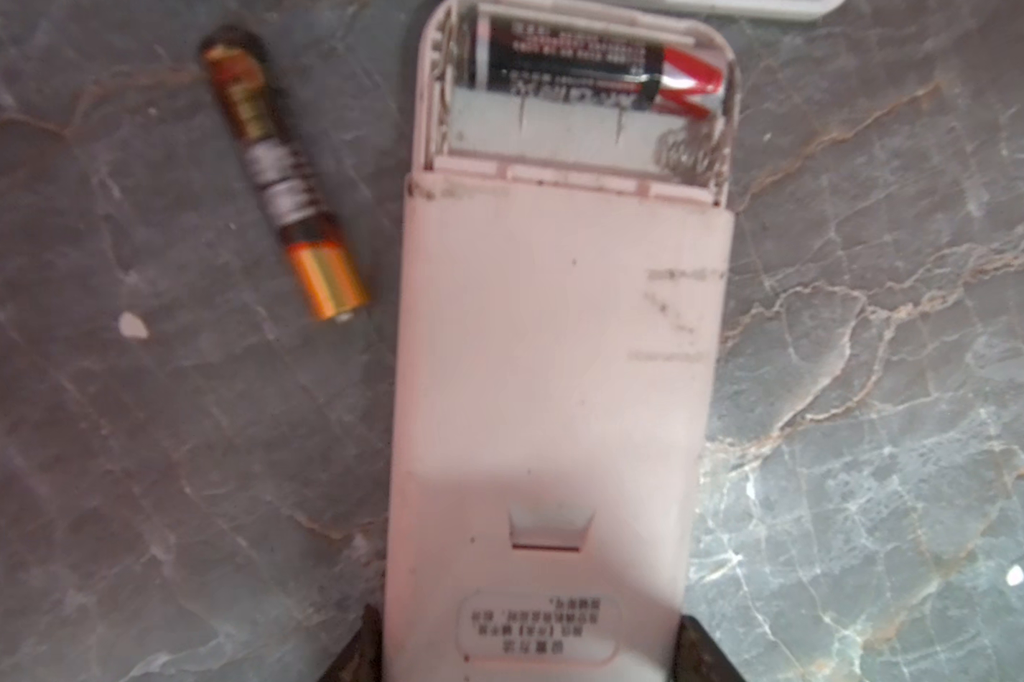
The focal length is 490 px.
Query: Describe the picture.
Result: A pale remote control lies face down on a grey marble-patterned surface with one battery in its open compartment and another lying beside it, while dark gripper tips show at the bottom edge.
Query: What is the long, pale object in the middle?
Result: It looks like a remote control lying face down with its battery compartment open.
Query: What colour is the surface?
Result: The surface is mostly grey, with white and brownish veins.
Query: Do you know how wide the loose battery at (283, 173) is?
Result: Roughly 0.010m
